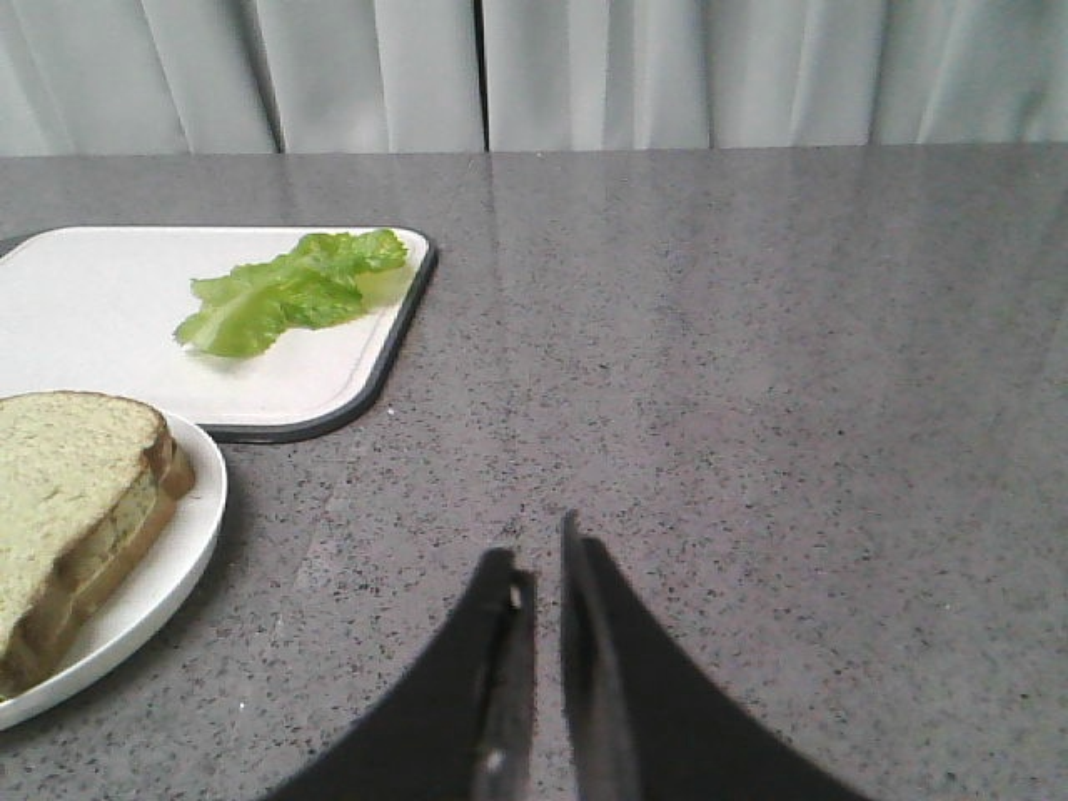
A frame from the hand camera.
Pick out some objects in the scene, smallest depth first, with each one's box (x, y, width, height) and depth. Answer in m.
- bread slice: [0, 390, 195, 308], 0.324 m
- white plate: [0, 412, 227, 319], 0.327 m
- green lettuce leaf: [174, 229, 237, 128], 0.489 m
- white plate: [0, 225, 434, 216], 0.518 m

